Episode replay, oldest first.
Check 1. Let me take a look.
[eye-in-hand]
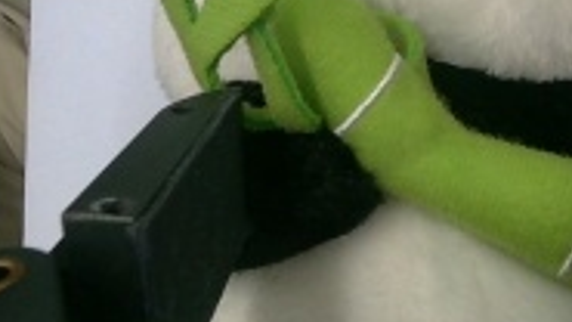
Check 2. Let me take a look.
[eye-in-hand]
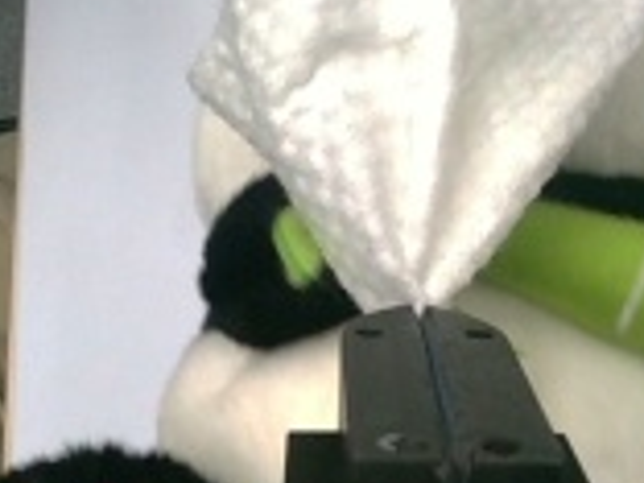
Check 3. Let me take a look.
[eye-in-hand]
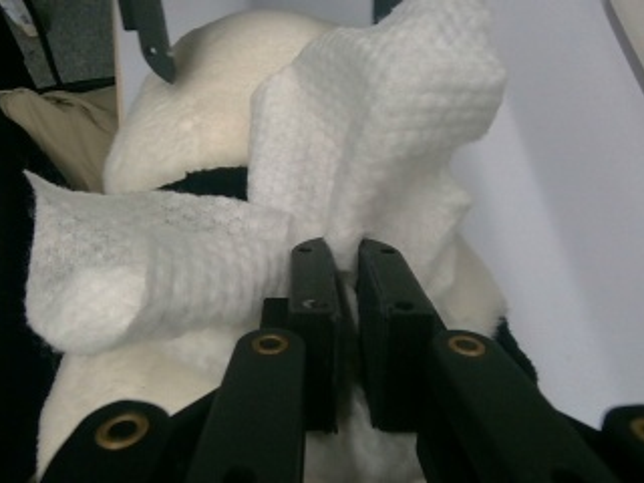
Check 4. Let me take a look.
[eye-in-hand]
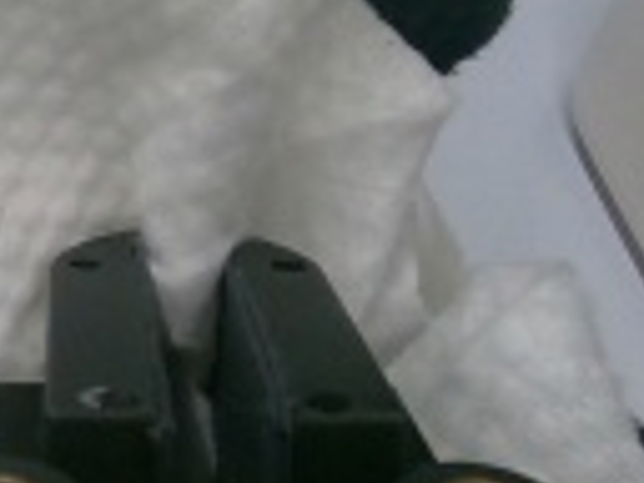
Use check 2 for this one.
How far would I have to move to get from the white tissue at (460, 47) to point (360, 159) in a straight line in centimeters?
1.6 centimeters.
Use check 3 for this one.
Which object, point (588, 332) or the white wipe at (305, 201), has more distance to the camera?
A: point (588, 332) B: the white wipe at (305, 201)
A
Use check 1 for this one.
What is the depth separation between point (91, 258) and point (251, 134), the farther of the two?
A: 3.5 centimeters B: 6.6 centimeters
A
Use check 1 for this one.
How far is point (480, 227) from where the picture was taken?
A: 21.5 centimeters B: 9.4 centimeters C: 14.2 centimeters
B
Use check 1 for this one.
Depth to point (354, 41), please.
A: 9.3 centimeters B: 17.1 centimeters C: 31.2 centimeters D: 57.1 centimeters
A
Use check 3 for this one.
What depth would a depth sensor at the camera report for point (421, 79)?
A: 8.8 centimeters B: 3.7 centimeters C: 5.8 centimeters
A
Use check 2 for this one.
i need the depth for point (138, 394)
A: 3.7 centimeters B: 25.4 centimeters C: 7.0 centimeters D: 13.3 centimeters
B
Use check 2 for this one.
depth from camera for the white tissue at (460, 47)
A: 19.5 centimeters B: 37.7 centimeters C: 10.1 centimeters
C
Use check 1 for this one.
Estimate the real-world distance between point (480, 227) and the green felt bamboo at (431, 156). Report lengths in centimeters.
1.3 centimeters.
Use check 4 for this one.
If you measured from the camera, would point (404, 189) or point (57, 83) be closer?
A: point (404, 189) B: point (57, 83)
B
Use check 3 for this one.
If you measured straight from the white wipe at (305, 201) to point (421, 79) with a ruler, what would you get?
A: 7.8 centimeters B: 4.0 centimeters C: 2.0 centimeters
B
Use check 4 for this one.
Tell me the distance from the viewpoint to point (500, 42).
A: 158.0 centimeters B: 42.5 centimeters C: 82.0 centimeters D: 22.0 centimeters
B
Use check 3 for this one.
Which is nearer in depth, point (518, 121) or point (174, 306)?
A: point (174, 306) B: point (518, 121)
A
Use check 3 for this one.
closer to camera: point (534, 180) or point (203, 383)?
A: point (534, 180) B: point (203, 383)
B
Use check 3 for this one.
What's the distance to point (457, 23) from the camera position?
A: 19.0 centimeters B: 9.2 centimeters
B
